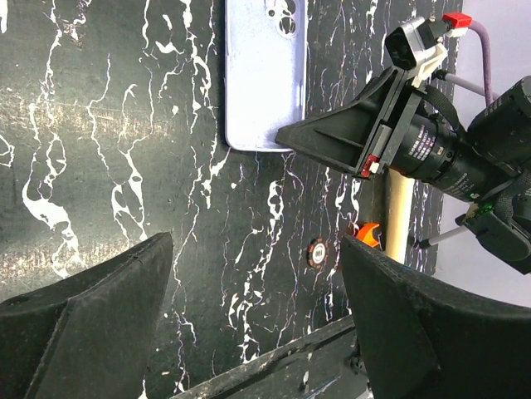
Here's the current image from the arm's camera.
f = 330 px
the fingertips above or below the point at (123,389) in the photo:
above
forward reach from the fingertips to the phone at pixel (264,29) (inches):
10.0
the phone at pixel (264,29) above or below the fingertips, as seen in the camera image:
above
